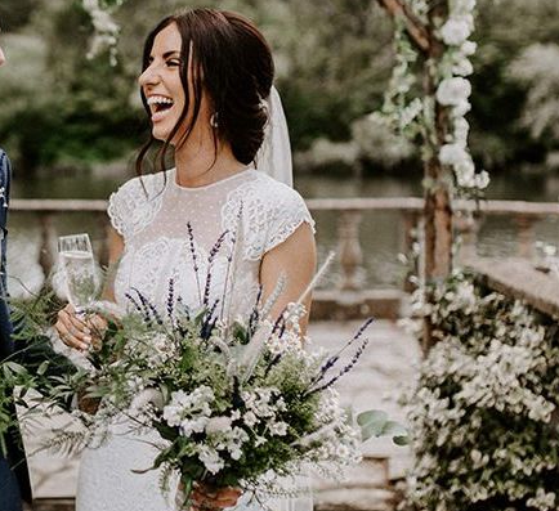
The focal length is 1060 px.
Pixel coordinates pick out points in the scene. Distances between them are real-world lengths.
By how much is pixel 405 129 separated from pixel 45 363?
2.99m

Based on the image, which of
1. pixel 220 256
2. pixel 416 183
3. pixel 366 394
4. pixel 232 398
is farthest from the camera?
pixel 416 183

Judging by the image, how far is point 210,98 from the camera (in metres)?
2.53

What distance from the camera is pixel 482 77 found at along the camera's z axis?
84.3 feet

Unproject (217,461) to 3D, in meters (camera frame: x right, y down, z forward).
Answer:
(-0.11, 0.35, 1.84)

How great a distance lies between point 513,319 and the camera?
4.14m

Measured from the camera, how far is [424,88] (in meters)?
4.69

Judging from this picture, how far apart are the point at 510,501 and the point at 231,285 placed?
80.4 inches

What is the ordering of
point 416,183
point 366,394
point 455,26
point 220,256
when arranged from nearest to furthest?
point 220,256 < point 455,26 < point 366,394 < point 416,183

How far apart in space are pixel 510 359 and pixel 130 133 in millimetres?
22493

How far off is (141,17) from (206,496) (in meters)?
23.0

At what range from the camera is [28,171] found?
26419 millimetres

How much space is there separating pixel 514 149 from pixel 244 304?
77.2 ft

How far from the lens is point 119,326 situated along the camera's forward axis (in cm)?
198

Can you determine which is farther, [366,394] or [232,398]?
[366,394]

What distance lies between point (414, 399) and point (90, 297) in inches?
102

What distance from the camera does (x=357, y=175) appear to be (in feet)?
81.0

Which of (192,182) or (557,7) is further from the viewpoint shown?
(557,7)

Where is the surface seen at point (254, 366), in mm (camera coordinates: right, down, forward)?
(-45, 198, 1905)

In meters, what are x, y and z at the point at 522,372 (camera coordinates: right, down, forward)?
(0.86, 0.41, 3.79)

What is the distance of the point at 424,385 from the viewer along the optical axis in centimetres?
435

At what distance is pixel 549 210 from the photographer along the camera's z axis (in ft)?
27.8
